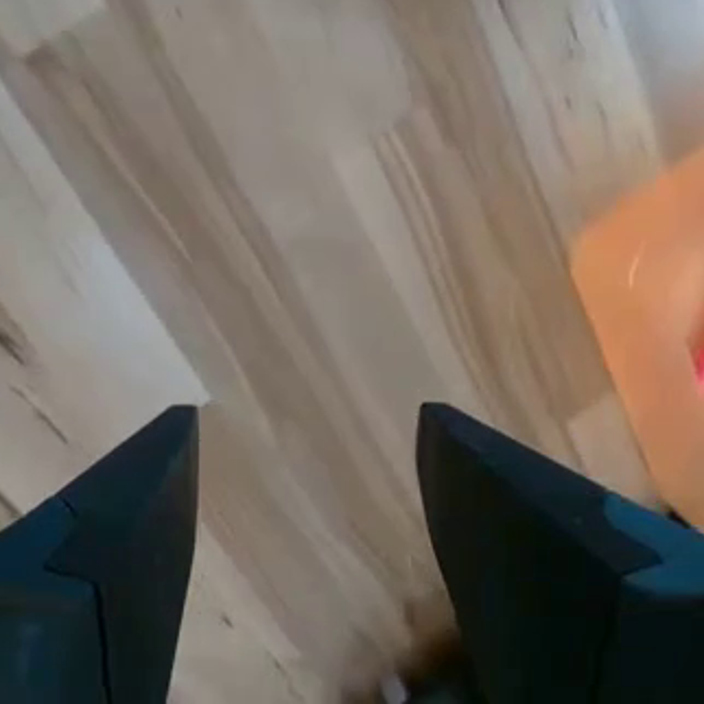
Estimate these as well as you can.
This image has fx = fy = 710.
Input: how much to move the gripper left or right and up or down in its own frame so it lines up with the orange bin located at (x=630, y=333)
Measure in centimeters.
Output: The sideways and vertical offset from the gripper's axis to the orange bin located at (x=630, y=333) is 15.4 cm to the right and 6.1 cm down.
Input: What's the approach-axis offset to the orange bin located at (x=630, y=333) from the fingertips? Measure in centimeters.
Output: 18.9 cm more.
